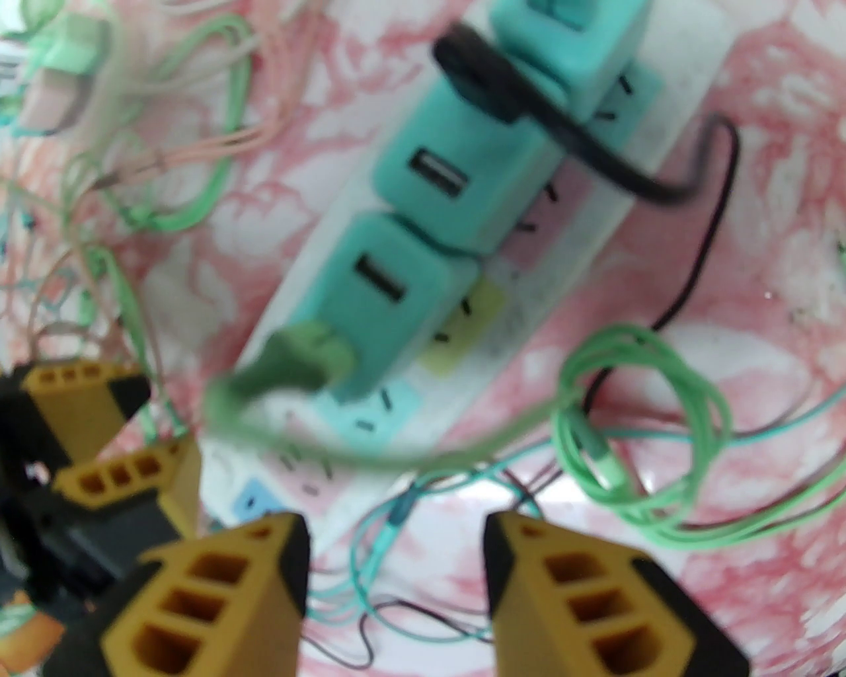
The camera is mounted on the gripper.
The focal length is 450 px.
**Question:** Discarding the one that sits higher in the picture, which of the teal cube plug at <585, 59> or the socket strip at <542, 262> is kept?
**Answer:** The socket strip

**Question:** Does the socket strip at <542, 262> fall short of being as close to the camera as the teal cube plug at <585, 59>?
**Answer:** Yes

